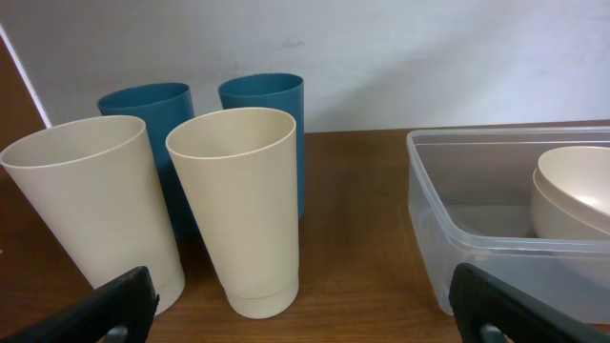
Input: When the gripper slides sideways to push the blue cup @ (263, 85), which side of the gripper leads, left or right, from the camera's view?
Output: Left.
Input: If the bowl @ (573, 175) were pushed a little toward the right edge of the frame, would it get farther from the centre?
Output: Yes.
